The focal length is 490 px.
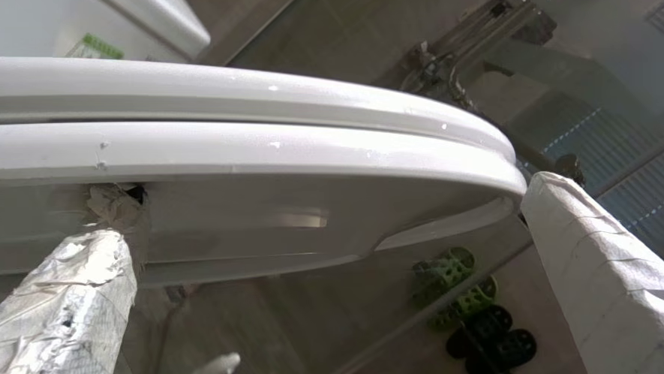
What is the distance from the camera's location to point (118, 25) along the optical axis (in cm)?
40.0

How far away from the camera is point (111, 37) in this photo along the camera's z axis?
404 millimetres

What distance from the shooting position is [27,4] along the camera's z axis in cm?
34.2

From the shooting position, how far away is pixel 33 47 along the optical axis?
36.5 centimetres

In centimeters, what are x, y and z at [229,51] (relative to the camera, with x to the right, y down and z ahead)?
(-19.1, -25.0, 91.3)

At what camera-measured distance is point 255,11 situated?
2.898ft

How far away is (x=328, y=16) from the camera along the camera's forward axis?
3.194 feet

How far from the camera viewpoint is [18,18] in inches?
13.53

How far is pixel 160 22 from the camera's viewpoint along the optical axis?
418 mm

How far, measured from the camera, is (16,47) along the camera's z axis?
0.356m
